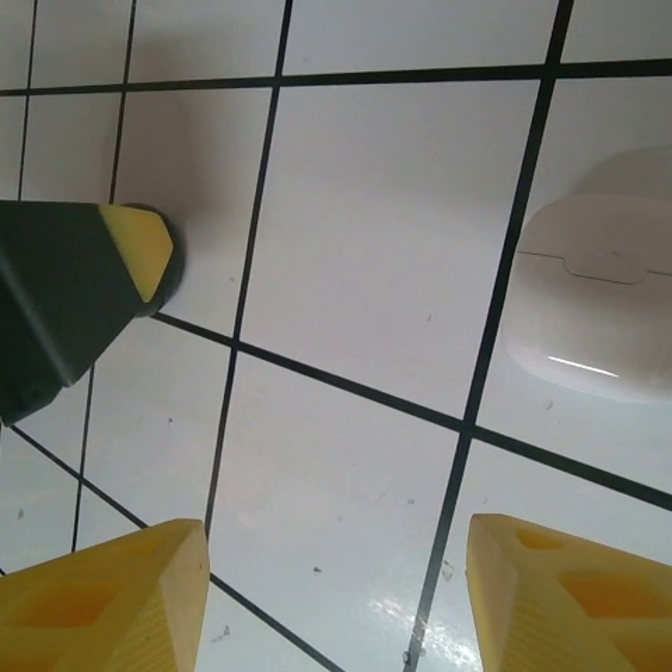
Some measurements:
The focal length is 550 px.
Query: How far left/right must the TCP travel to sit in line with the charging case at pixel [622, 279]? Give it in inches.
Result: right 2.6 inches
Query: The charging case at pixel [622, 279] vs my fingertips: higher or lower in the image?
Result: higher
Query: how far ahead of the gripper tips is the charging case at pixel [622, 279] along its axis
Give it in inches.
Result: around 2.1 inches
